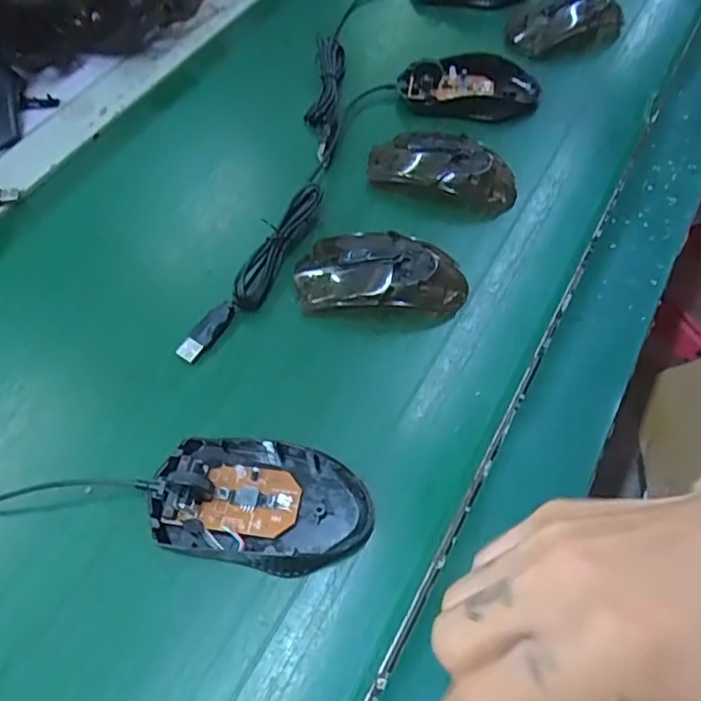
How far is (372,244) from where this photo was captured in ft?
1.27

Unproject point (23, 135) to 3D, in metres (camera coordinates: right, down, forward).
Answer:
(-0.276, -0.182, 0.501)

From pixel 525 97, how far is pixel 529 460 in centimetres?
31.4

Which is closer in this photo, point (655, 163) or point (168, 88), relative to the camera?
point (655, 163)

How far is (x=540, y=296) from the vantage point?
39.0cm

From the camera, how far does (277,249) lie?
0.40 meters

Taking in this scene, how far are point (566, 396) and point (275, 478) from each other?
0.18 metres

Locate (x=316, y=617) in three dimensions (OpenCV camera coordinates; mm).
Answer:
(-16, 130, 290)

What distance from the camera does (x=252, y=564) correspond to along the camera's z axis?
0.30 metres

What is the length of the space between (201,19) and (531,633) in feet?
2.00

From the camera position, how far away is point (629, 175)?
44.1 cm

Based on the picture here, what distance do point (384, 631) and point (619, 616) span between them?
0.498 ft

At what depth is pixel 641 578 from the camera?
172mm

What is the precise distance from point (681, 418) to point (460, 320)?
57.4 cm

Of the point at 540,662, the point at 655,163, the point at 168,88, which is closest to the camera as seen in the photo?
the point at 540,662

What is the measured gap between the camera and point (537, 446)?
0.34 meters

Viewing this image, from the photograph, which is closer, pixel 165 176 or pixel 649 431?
pixel 165 176

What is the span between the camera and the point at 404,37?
0.60 meters

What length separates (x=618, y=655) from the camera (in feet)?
0.53

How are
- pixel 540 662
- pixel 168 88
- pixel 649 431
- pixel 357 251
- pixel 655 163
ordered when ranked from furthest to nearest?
pixel 649 431
pixel 168 88
pixel 655 163
pixel 357 251
pixel 540 662

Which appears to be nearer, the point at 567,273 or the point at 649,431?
the point at 567,273

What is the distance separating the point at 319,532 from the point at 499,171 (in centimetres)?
28.5

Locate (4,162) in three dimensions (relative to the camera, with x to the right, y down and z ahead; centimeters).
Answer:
(-28.2, -15.3, 48.4)
